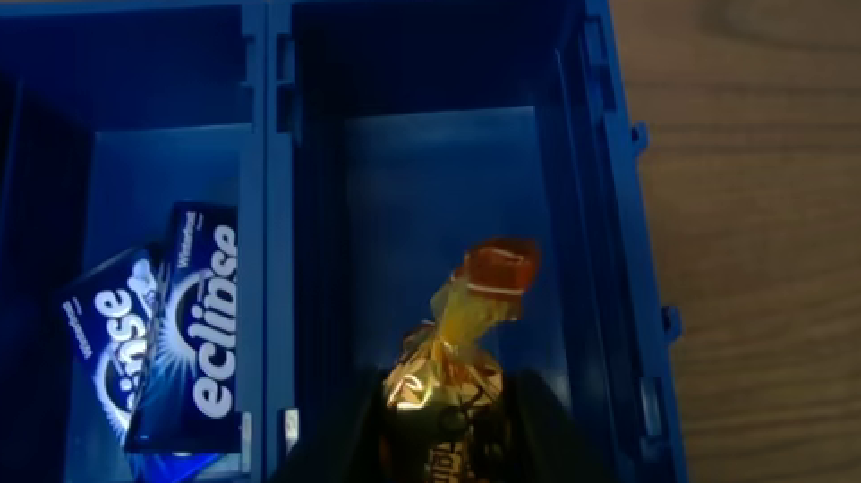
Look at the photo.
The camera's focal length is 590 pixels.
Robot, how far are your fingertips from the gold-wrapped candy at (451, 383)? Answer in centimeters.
Roughly 1.9 cm

